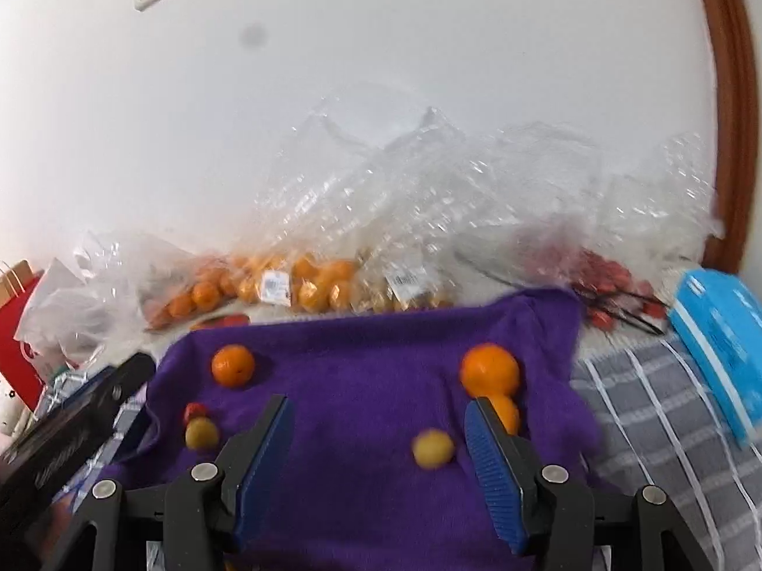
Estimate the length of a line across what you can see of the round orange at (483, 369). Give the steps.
True size ~ 4.3 cm
Endpoints: (459, 371), (519, 368)
Size in the image = sqrt((519 - 459)**2 + (371 - 368)**2) = 60 px
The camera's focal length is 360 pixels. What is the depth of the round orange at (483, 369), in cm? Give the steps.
Depth = focal length * true size / size in the image = 360 * 4.3 / 60 = 25.8 cm
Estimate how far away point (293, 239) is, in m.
0.403
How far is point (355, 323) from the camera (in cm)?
31.8
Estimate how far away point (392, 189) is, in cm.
36.9
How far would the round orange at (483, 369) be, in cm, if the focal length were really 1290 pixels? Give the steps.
Depth = focal length * true size / size in the image = 1290 * 4.3 / 60 = 92.5 cm
